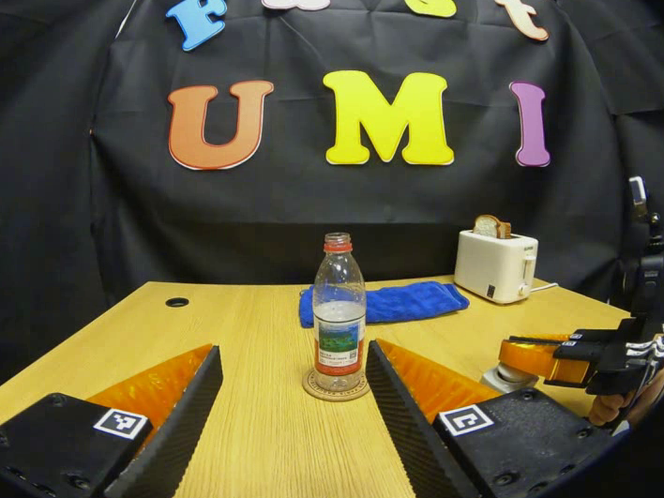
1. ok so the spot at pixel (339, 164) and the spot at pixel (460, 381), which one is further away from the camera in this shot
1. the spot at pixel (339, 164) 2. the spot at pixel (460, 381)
1. the spot at pixel (339, 164)
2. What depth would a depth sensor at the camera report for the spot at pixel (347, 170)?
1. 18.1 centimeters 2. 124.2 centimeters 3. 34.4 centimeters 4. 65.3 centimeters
4. 65.3 centimeters
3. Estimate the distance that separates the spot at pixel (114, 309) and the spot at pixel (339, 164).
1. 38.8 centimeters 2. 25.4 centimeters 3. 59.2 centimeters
3. 59.2 centimeters
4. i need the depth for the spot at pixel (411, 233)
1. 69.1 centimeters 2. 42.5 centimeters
1. 69.1 centimeters
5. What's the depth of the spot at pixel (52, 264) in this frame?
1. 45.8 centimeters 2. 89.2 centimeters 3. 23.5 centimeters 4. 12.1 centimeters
1. 45.8 centimeters
